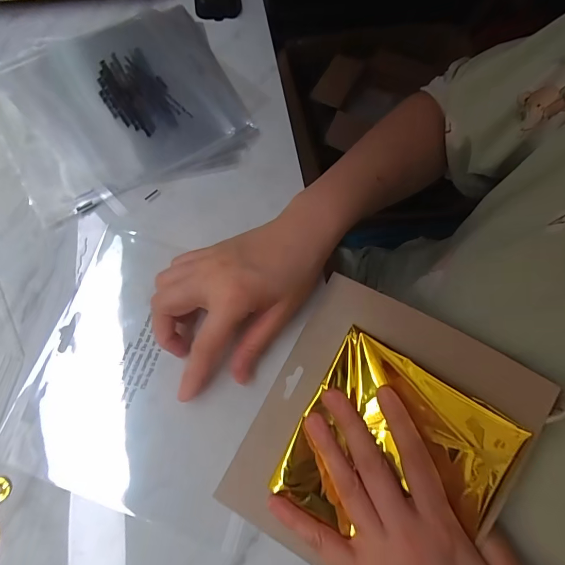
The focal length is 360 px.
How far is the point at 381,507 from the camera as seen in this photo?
0.251 m

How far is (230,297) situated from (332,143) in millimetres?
704

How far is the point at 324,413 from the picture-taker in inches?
11.43

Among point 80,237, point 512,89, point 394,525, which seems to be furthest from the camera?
point 80,237

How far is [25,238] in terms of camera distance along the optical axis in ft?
1.007

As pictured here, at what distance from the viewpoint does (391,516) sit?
249 millimetres

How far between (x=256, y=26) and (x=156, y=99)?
0.155m

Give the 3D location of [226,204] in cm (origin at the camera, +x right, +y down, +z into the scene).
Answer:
(-5.5, -7.6, 33.9)

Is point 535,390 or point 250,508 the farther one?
point 250,508

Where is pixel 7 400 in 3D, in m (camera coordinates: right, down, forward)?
(-0.211, 0.090, 0.269)

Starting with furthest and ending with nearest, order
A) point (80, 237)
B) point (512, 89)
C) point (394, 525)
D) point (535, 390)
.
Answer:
point (80, 237) → point (512, 89) → point (394, 525) → point (535, 390)

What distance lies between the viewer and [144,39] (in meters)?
0.382

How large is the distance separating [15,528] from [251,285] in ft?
0.764

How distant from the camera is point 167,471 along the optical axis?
0.887 ft

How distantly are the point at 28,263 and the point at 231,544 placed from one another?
10.80 inches

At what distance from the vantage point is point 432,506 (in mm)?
249

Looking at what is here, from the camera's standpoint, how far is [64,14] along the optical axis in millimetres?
378

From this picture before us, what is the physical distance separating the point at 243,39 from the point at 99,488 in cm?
44.9

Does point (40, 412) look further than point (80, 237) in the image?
No

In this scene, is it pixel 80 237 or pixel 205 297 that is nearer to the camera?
pixel 205 297

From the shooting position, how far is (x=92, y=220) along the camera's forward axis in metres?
0.312

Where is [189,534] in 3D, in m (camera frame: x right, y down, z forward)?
(-0.066, 0.174, 0.261)

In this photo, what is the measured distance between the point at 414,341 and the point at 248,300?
0.123 m
